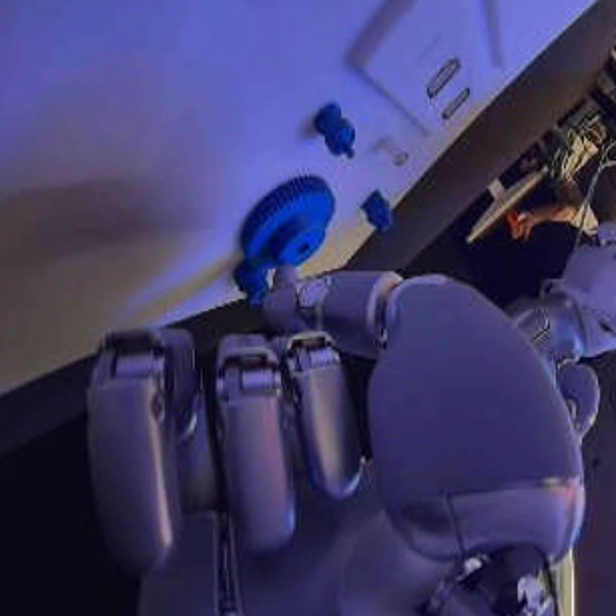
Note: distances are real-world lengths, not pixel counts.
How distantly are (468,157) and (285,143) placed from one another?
0.871 feet

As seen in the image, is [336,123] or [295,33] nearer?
[295,33]

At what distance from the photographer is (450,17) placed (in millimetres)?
81

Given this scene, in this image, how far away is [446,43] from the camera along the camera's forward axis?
3.67 inches

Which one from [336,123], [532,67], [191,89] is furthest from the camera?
[532,67]

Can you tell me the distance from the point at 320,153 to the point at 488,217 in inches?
62.45

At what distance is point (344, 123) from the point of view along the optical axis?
107 mm

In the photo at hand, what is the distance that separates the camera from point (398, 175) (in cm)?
20.6

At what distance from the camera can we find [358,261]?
0.366 meters

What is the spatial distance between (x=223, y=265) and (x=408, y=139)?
0.142 meters

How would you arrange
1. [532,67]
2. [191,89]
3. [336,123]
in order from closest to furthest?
[191,89], [336,123], [532,67]

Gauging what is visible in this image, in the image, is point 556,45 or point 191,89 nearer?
point 191,89

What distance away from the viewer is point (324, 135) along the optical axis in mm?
113

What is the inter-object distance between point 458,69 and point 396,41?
0.061 meters

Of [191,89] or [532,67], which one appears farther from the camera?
[532,67]

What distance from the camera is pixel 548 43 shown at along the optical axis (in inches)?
4.66

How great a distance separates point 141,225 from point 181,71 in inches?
2.22

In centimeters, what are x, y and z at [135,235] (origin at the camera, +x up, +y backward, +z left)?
(2.4, -10.4, 7.5)

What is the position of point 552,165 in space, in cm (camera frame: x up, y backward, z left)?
(59.6, -90.6, -119.2)

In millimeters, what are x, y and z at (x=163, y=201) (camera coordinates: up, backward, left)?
(34, -101, 60)

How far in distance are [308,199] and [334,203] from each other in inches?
0.93

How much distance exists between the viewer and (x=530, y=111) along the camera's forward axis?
237mm

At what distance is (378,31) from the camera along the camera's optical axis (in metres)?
0.081
